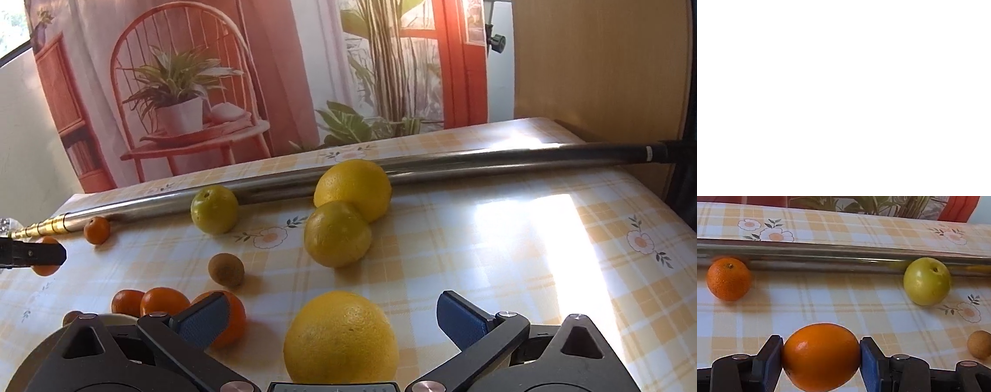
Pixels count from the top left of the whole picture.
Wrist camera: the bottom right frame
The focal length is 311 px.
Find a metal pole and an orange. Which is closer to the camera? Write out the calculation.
Metal pole: at (783, 254), depth ≈ 28.8 cm
Orange: at (821, 353), depth ≈ 12.4 cm
Depths: 12.4 < 28.8
Closer to the camera: orange
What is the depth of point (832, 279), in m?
0.304
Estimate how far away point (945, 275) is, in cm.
28.2
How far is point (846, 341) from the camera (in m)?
0.129
